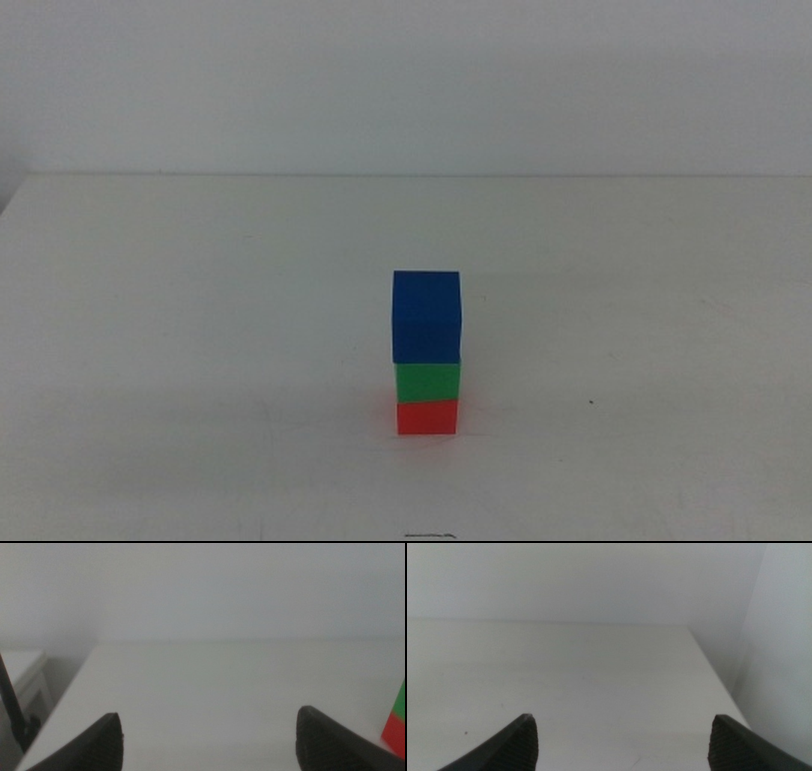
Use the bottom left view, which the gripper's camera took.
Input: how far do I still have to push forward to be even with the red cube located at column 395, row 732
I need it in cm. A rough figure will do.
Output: 21 centimetres
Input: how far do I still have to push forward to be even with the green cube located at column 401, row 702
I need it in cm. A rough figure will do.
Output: 21 centimetres
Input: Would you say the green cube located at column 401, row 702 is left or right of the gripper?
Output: Right
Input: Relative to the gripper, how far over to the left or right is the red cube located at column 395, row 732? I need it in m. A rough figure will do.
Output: 0.24 metres to the right
